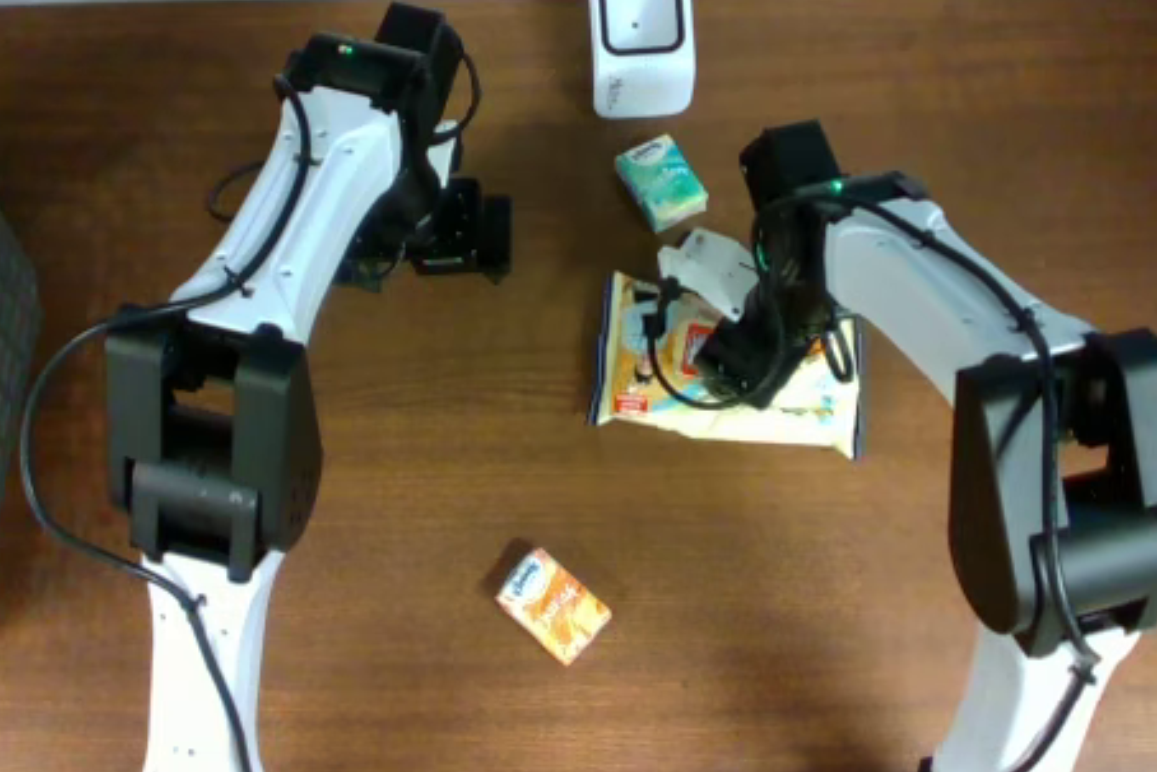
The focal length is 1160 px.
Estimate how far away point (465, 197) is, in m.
0.848
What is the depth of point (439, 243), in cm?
83.4
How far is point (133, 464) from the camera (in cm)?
58.0
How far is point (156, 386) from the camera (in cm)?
55.0
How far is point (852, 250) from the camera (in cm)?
65.8
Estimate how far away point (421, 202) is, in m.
0.790
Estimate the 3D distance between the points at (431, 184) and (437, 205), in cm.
2.2
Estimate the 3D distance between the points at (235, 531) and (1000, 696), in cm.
39.7
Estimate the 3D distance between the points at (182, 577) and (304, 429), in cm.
10.5
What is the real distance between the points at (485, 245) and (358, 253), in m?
0.092
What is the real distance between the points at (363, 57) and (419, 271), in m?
0.204
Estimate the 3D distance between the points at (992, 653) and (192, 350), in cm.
42.8
